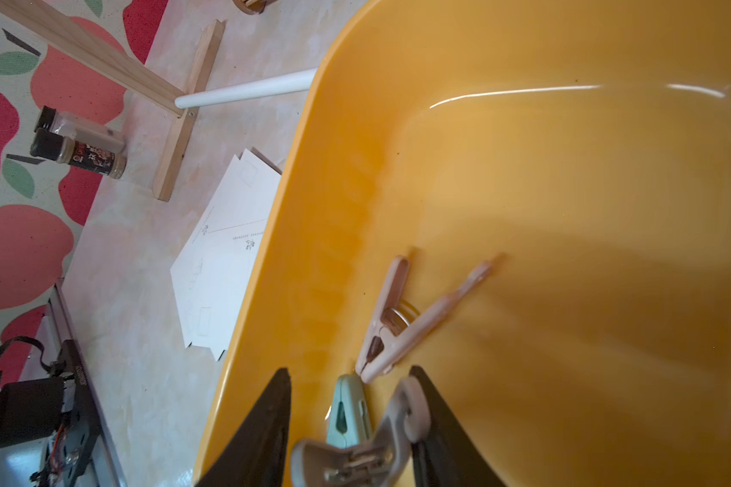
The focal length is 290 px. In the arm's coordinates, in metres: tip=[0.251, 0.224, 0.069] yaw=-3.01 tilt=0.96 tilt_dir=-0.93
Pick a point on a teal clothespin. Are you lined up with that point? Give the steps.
Teal clothespin: pixel (350, 425)
Going straight down, the gripper lands at: (412, 368)
Gap right in the image ≈ -0.027 m
Gap up in the image ≈ -0.024 m
Image right, in the arm's axes = (cos(yaw), sin(yaw)) = (cos(-3.01), sin(-3.01)) = (-0.991, -0.131)
Image up, in the arm's axes = (-sin(yaw), cos(yaw)) = (0.131, -0.991)
Move = gap right * image right + gap up * image up = -0.027 * (-0.991, -0.131) + (-0.024) * (0.131, -0.991) = (0.024, 0.027) m
Target = tip + move = (0.251, 0.224) + (0.024, 0.027) = (0.275, 0.251) m
Length of the move = sqrt(0.024^2 + 0.027^2) = 0.036 m
Lined up (within 0.02 m)? 0.036 >= 0.02, so no
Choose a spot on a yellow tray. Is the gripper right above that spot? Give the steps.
Yellow tray: pixel (528, 114)
Going straight down, the gripper lands at: (412, 368)
Gap right in the image ≈ 0.065 m
Gap up in the image ≈ 0.102 m
Image right, in the arm's axes = (cos(yaw), sin(yaw)) = (cos(-3.01), sin(-3.01)) = (-0.991, -0.131)
Image up, in the arm's axes = (-sin(yaw), cos(yaw)) = (0.131, -0.991)
Move = gap right * image right + gap up * image up = 0.065 * (-0.991, -0.131) + 0.102 * (0.131, -0.991) = (-0.051, -0.110) m
Target = tip + move = (0.251, 0.224) + (-0.051, -0.110) = (0.200, 0.114) m
Length of the move = sqrt((-0.051)^2 + (-0.110)^2) = 0.121 m
Lined up (within 0.02 m)? 0.121 >= 0.02, so no
